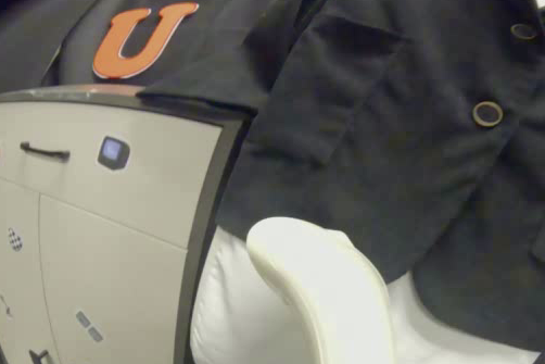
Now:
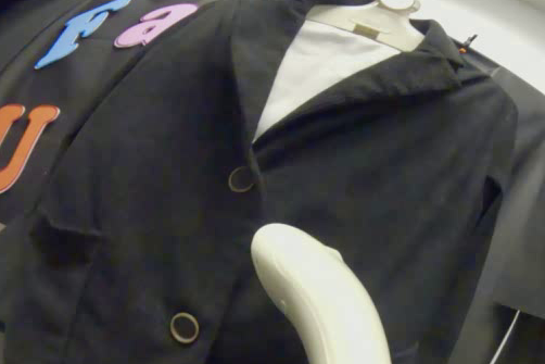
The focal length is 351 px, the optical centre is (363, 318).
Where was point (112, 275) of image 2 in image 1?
[427, 69]
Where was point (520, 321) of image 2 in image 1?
out of view
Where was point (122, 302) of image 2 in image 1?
[438, 91]
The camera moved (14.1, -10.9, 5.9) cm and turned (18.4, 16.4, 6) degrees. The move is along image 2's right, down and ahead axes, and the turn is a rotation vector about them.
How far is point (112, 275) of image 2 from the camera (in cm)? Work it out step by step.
Same point in image 1: (427, 69)
Lens distortion: too large to triangulate
Depth ≈ 19.8 cm
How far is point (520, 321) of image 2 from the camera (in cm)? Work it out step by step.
Same point in image 1: out of view, so can't triangulate
Depth ≈ 82.8 cm
